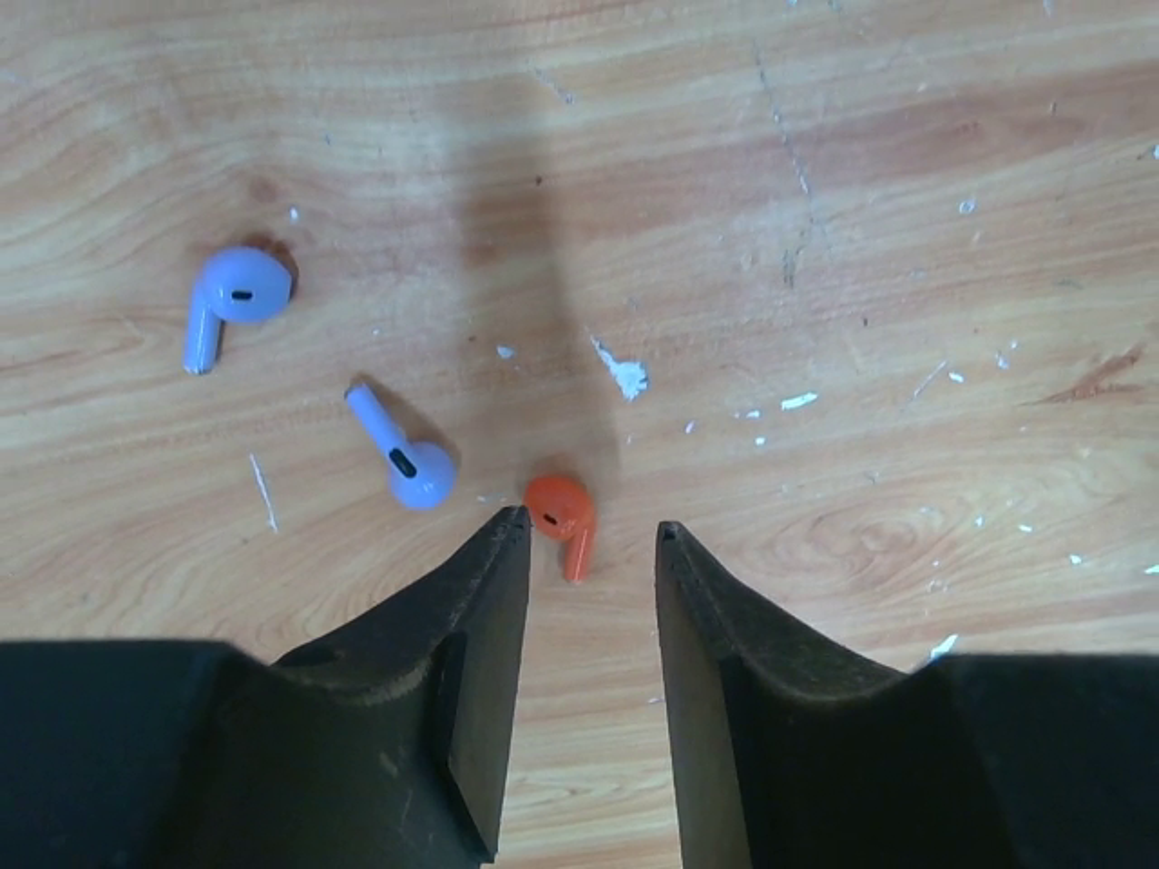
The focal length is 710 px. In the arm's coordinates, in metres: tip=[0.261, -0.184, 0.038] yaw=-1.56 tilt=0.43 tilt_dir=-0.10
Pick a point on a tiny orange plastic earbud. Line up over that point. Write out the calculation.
Tiny orange plastic earbud: pixel (562, 506)
Where the gripper would land: (583, 467)
Gap right in the picture ≈ -0.005 m
Gap up in the picture ≈ -0.009 m
Picture right, in the arm's axes = (cos(yaw), sin(yaw)) = (cos(-1.56), sin(-1.56)) = (0.011, -1.000)
Picture up, in the arm's axes = (-sin(yaw), cos(yaw)) = (1.000, 0.011)
Move = gap right · picture right + gap up · picture up = -0.005 · (0.011, -1.000) + (-0.009) · (1.000, 0.011) = (-0.009, 0.005) m
Goal = tip + move = (0.261, -0.184) + (-0.009, 0.005) = (0.252, -0.179) m
Distance to move = √((-0.009)² + 0.005²) = 0.010 m
Lined up before the move (within 0.02 m)? 0.010 < 0.02, so yes
